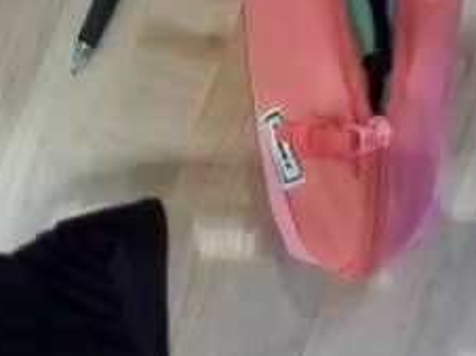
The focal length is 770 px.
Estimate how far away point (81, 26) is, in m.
0.416
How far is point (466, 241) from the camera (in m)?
0.386
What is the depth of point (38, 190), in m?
0.408
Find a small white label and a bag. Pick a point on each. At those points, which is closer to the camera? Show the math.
Small white label: pixel (285, 156), depth ≈ 34.9 cm
Bag: pixel (350, 106), depth ≈ 31.6 cm
Compare the depths: 31.6 < 34.9
Answer: bag
